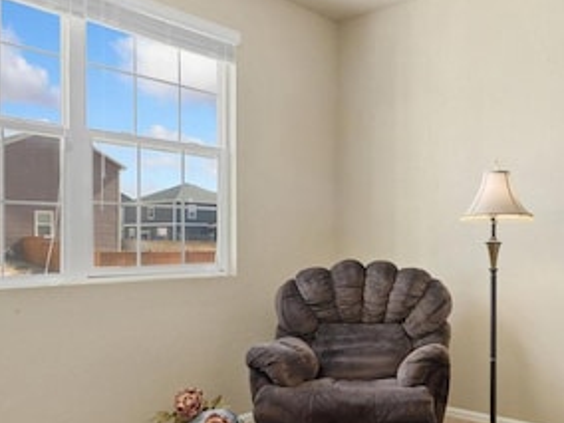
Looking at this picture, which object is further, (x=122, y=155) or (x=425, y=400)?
(x=122, y=155)

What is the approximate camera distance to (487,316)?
3.41 m

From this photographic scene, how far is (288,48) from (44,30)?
1.49m

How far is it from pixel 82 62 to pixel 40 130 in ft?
1.32

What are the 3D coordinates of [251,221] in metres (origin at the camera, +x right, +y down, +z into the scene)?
(-0.16, 0.08, 3.81)

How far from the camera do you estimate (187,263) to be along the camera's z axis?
357cm

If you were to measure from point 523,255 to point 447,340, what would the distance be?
0.74 metres

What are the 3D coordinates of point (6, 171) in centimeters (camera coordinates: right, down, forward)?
(-117, -15, 297)

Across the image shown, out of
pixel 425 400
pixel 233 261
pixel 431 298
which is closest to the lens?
pixel 425 400

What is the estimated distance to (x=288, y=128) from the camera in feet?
13.3

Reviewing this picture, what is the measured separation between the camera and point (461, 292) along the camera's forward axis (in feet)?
11.6

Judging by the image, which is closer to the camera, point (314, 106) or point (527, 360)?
point (527, 360)

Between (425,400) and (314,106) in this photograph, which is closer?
(425,400)

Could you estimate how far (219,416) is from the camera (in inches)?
111

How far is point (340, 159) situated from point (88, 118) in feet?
5.66

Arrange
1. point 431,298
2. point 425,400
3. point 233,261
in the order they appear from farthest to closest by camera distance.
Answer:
point 233,261 > point 431,298 > point 425,400

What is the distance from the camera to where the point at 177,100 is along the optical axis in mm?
3613

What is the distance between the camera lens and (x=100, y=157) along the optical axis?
3276 mm

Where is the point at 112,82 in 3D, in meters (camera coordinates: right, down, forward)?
(-0.82, -0.64, 3.36)

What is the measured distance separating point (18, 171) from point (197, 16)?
1296 millimetres

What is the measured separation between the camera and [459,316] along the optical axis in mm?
3552

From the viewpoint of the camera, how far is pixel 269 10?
13.1 ft

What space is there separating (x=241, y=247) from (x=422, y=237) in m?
1.15
